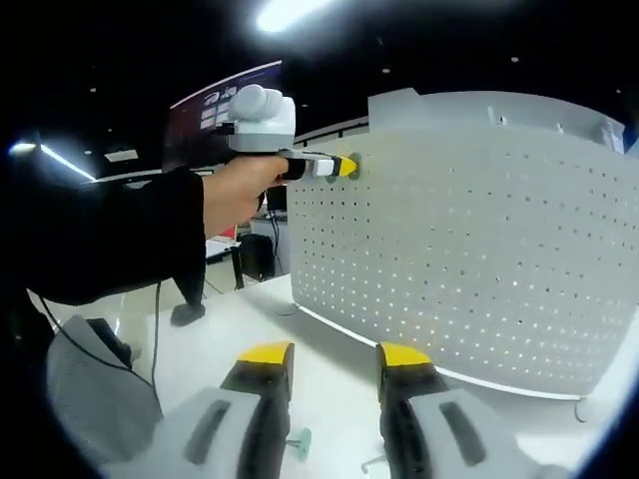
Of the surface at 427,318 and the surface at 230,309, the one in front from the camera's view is the surface at 427,318.
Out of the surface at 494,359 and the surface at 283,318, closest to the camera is the surface at 494,359.
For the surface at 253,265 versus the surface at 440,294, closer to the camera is the surface at 440,294.
